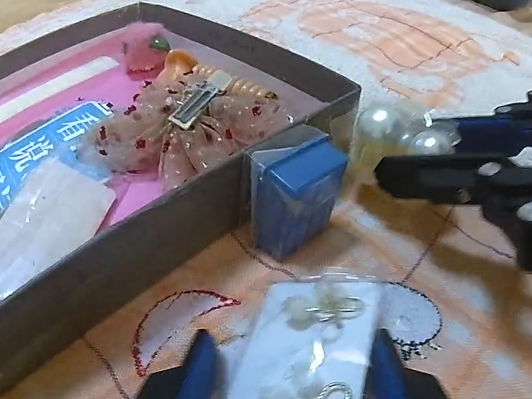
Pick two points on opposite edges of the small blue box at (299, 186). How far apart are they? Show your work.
Real size: about 4.5 cm
Edges: (298, 128), (301, 247)
Apparent size = sqrt((301 - 298)^2 + (247 - 128)^2) = 119 px
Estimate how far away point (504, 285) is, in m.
0.139
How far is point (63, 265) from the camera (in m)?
0.097
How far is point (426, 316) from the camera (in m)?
0.132
